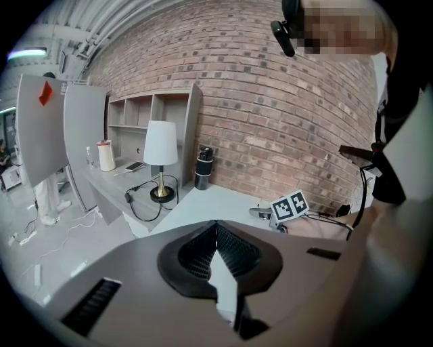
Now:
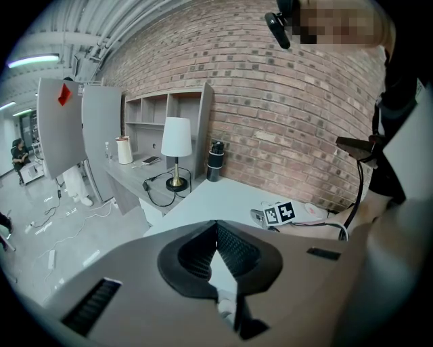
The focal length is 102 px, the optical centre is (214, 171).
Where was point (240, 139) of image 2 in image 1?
[230, 144]
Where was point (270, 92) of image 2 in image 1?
[262, 96]
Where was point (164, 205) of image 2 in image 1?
[149, 220]
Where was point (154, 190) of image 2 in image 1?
[137, 202]
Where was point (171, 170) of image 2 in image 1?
[156, 178]
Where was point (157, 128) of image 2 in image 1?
[142, 131]
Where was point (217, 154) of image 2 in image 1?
[205, 161]
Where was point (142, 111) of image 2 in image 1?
[125, 113]
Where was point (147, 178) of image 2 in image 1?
[130, 188]
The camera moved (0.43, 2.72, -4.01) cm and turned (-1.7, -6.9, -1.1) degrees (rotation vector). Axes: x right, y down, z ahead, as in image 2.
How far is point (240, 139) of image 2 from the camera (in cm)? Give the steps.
Same point in image 1: (230, 144)
Lens distortion: small
With the camera's turn undone = (230, 144) rotated by (1.7, 6.9, 1.1) degrees = (244, 140)
Disparity in x = 244 - 240 = 4 px, too small to triangulate
Depth: about 61.7 cm
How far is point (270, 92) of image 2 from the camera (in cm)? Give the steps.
Same point in image 1: (262, 96)
Lens distortion: too large to triangulate
Depth: about 45.2 cm
